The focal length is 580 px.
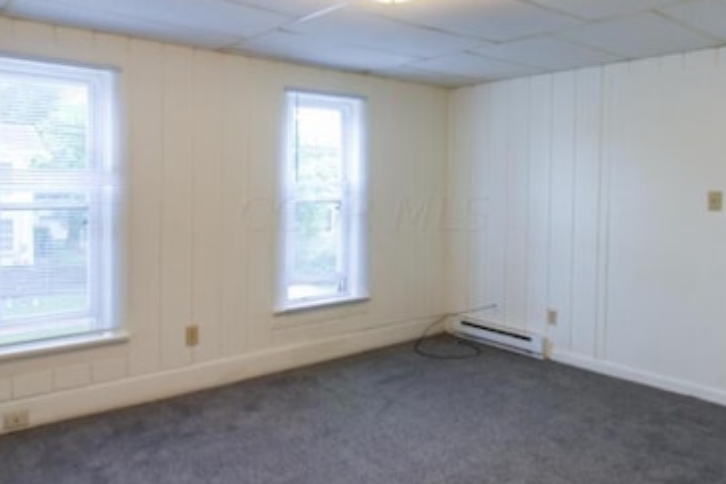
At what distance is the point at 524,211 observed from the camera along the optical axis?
474 cm

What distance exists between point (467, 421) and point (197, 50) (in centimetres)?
283

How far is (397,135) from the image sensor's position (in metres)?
4.91

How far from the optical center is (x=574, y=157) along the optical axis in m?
4.39

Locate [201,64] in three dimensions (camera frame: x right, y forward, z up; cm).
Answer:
(-105, 374, 116)

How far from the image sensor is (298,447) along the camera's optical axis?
10.1 ft

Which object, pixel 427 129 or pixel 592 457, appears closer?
pixel 592 457

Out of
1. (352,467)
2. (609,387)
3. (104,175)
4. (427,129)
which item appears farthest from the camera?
(427,129)

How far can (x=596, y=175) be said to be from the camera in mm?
4272

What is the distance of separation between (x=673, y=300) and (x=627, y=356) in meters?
0.52

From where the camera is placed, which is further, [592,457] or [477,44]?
[477,44]

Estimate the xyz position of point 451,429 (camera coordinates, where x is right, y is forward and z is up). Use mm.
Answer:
(494, 3329, -1039)

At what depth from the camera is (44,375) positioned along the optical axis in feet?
10.8

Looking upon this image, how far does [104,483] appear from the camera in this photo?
2692 mm

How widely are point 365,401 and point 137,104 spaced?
230 cm

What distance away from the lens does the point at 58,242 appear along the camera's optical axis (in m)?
3.36

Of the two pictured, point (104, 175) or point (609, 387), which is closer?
point (104, 175)

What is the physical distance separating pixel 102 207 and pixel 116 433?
1.27m

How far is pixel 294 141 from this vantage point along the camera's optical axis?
4305 millimetres

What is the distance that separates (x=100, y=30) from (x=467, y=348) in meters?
3.56

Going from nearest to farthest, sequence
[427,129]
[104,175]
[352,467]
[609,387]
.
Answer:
[352,467] < [104,175] < [609,387] < [427,129]

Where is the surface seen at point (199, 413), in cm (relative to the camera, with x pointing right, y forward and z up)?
(-96, 349, -100)

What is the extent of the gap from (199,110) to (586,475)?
3031 millimetres
